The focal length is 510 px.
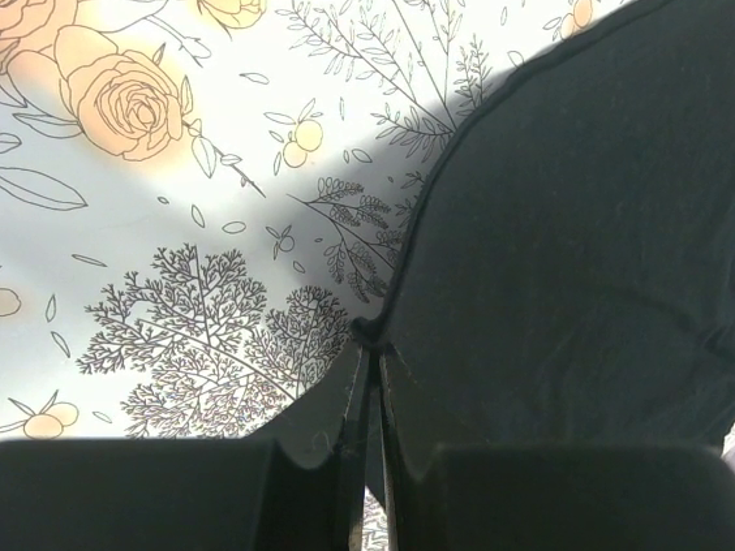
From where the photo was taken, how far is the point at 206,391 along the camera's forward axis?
181mm

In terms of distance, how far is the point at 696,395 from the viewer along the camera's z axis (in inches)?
17.07

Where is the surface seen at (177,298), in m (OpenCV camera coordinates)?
(-0.059, 0.007, 0.160)

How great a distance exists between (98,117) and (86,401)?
0.282 ft

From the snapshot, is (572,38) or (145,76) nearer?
(145,76)

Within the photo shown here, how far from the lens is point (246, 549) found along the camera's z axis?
0.039 meters

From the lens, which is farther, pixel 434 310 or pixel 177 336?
pixel 434 310

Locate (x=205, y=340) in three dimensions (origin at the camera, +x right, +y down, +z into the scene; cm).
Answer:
(-5.5, 2.2, 17.2)

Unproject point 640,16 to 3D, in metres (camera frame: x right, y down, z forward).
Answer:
(0.120, -0.114, 0.224)

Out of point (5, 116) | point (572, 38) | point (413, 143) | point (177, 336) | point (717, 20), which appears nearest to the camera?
point (5, 116)

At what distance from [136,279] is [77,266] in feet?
0.052

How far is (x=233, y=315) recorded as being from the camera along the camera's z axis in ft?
0.572

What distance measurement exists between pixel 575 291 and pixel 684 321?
152mm

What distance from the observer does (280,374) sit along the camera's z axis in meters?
0.197

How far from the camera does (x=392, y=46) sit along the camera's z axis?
0.166 m

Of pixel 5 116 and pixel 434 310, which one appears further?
pixel 434 310

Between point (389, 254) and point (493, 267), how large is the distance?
0.055m

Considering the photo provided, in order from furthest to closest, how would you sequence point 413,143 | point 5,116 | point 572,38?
point 572,38 → point 413,143 → point 5,116

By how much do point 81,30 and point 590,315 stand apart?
0.902ft

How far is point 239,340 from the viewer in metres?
0.180

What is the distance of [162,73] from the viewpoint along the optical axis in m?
0.133

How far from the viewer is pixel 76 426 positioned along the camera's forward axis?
6.26 inches

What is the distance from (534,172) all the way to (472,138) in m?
0.042
